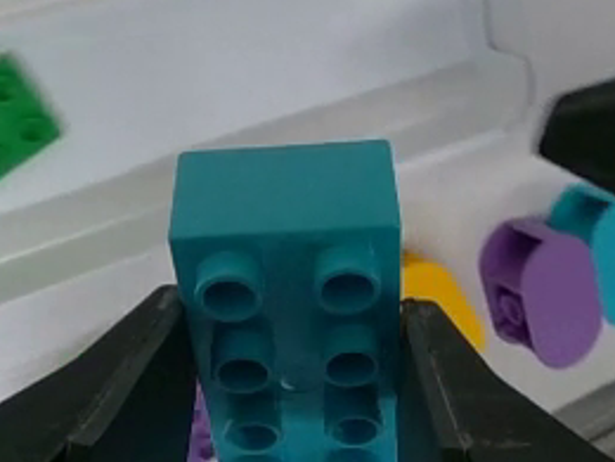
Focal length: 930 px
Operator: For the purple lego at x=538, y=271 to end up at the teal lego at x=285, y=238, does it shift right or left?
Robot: left
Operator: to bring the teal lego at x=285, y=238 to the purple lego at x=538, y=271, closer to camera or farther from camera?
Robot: farther
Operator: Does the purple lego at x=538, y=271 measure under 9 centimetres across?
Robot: yes
